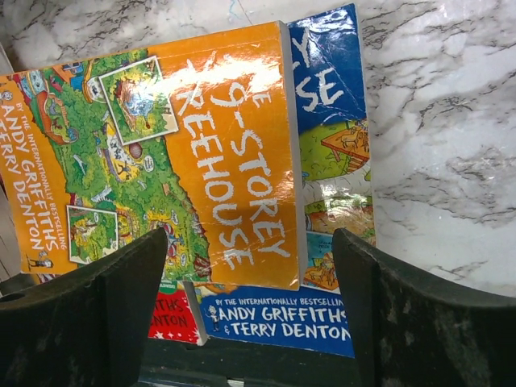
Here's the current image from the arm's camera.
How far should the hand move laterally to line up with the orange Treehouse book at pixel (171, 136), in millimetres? left 41 millimetres
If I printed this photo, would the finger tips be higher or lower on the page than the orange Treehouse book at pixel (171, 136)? lower
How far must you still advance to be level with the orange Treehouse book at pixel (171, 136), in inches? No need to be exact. 2 inches
